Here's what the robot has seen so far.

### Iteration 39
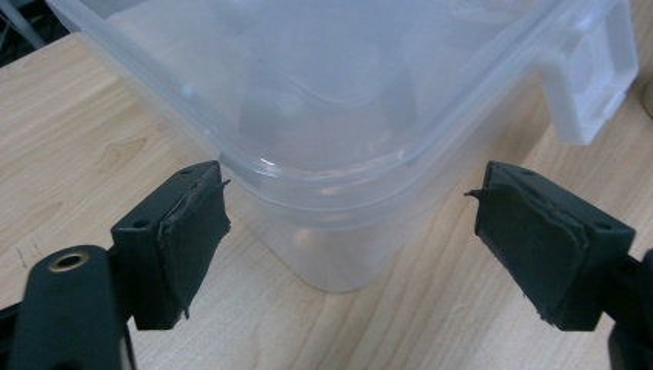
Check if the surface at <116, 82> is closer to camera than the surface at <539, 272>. no
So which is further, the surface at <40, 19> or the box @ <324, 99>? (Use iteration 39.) the surface at <40, 19>

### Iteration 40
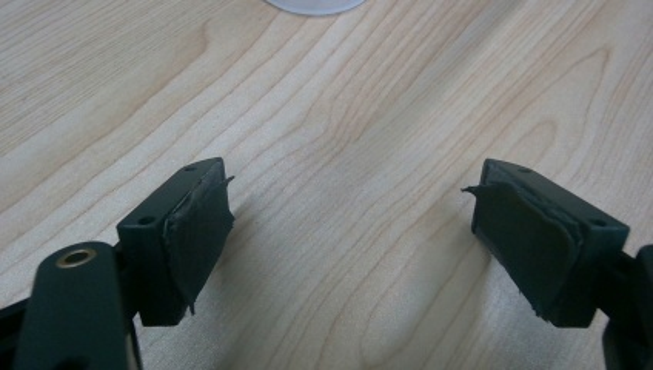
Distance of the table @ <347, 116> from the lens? 0.119 metres
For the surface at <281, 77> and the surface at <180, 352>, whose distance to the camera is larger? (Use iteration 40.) the surface at <281, 77>
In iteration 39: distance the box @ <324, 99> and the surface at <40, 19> 1.956 metres
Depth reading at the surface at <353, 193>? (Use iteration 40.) 0.106 metres
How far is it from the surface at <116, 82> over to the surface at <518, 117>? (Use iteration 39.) 0.316 metres
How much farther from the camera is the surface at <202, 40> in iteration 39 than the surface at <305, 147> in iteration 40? 0.174 metres
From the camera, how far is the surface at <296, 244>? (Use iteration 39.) 0.184 metres
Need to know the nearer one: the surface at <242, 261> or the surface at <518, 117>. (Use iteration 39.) the surface at <242, 261>
